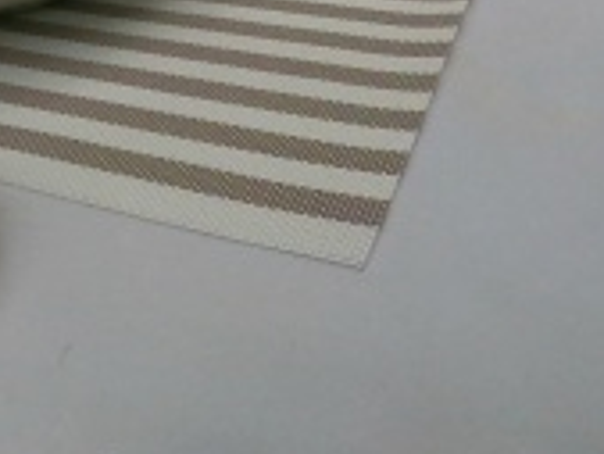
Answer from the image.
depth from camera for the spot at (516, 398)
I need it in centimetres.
16.8

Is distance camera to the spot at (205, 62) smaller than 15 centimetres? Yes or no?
no

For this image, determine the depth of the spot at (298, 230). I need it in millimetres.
207

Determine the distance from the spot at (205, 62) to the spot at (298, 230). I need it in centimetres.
9.6

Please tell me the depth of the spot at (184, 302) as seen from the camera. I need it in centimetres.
18.9

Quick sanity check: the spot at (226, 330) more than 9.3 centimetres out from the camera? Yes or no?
yes

